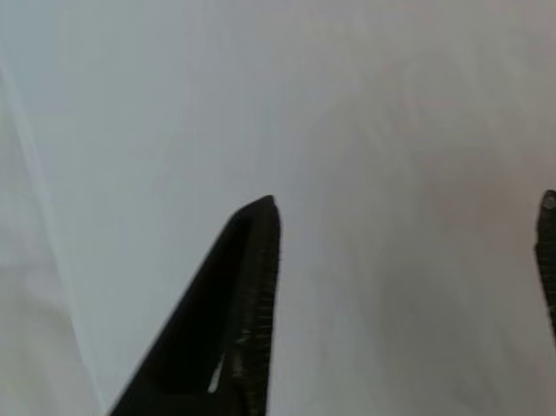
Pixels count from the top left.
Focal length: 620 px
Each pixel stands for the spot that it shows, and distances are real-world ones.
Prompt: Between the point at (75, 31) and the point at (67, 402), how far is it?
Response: 198 mm

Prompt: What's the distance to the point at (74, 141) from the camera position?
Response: 343 mm

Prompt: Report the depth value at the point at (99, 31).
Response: 362 mm

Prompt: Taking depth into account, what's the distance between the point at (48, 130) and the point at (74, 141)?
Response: 15 mm

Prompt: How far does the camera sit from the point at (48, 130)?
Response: 344 mm

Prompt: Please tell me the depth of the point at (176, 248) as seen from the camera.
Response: 326 mm

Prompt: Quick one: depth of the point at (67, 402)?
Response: 300 mm

